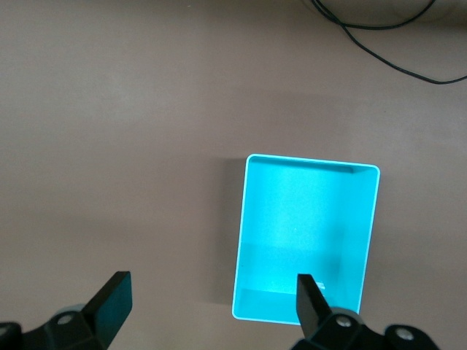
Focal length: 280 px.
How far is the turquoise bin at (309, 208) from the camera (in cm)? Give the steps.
True size ~ 25.9 cm
Edge pixels: (240, 235), (368, 248)
Size in the image = sqrt((368 - 240)**2 + (248 - 235)**2) = 129 px
Depth = focal length * true size / size in the image = 280 * 25.9 / 129 = 56.2 cm
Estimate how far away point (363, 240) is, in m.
0.555
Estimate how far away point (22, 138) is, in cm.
61.8
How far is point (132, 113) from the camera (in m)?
0.603
